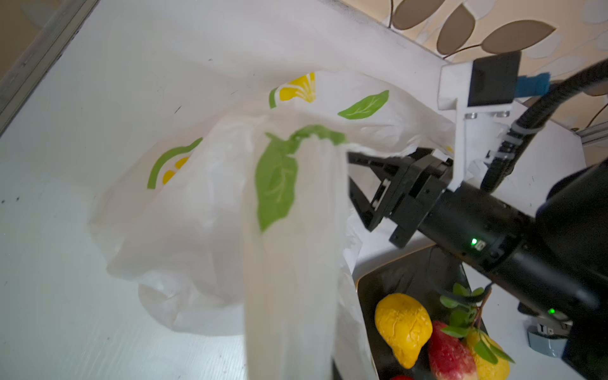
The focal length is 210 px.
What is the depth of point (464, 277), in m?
0.344
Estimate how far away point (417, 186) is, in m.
0.163
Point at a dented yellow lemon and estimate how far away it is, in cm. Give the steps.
Location: (404, 325)
Endpoints: (385, 340), (427, 312)
Size in the image = sqrt((427 - 385)^2 + (340 - 312)^2) = 50 px
True size: about 6.1 cm
Depth = focal length * true size / size in the image = 210 * 6.1 / 50 = 25.6 cm
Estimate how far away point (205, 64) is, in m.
0.320
